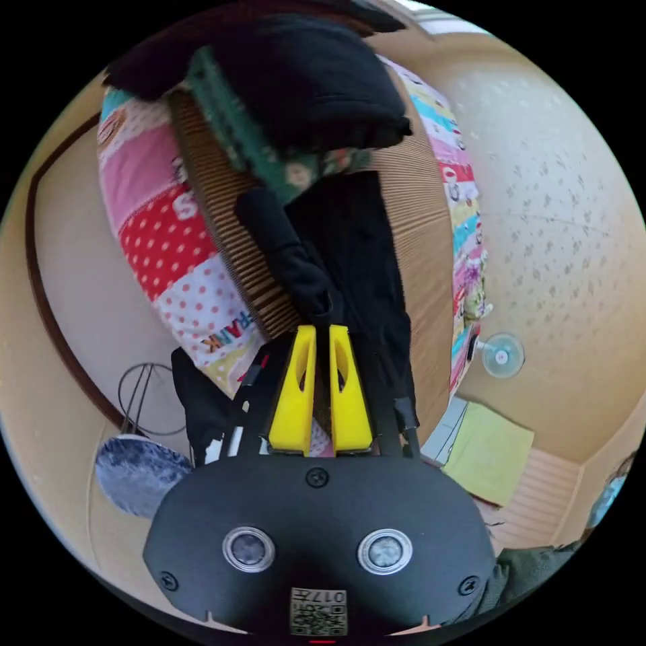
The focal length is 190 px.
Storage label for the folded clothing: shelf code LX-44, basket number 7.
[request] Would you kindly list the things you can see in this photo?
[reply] I can see a black gripper with yellow fingers, dark clothing or fabric, a green patterned fabric, a brown ribbed mat, colourful printed bedding, a small fan, a yellow square item, a round stool-like object and patterned wallpaper.
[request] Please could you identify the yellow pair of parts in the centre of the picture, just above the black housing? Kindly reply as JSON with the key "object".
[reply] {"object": "gripper fingers"}
[request] Pick the farther one: the spot at (447, 297) or the spot at (404, 167).
[reply] spot at (447, 297)
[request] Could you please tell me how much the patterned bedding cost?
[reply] I'm sorry, but the photo can't show what the bedding cost.
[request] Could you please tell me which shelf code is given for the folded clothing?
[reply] It is LX-44.
[request] In this picture, how far from the camera is the spot at (408, 241) in mm? Just the number.
[reply] 422
